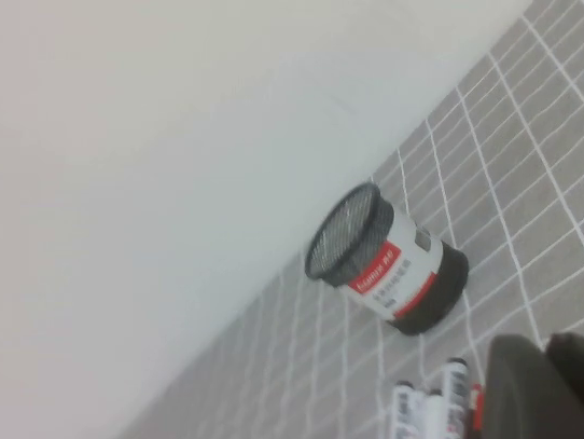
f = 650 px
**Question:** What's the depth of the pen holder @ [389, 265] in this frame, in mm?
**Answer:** I'd estimate 482 mm.

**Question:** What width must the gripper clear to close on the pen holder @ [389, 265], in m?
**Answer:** Maybe 0.072 m.

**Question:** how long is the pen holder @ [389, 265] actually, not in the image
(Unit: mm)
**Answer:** Roughly 126 mm.

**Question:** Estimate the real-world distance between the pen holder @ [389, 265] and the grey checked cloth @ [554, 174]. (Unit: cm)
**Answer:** Approximately 13.7 cm.

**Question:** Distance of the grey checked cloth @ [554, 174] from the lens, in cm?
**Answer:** About 48.0 cm from the camera.

